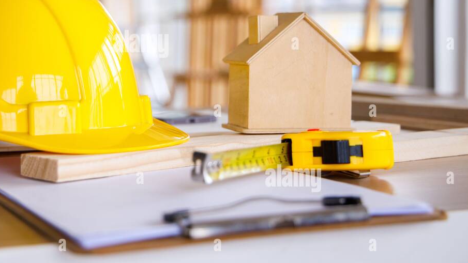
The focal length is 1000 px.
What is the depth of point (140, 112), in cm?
82.9
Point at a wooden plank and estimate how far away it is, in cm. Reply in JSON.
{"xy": [136, 159], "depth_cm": 73.2}
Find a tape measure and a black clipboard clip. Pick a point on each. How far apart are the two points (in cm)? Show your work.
Tape measure: at (300, 154), depth ≈ 72.6 cm
Black clipboard clip: at (268, 221), depth ≈ 57.5 cm
Offset in the image plane ≈ 4.9 cm
Depth offset = 72.6 − 57.5 = 15.1 cm
Distance = √(offset in the image plane² + depth offset²) = √(4.9² + 15.1²) = 15.9 cm
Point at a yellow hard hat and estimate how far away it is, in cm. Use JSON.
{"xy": [19, 64], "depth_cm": 75.3}
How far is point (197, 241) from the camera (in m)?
0.564
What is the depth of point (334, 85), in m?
0.844
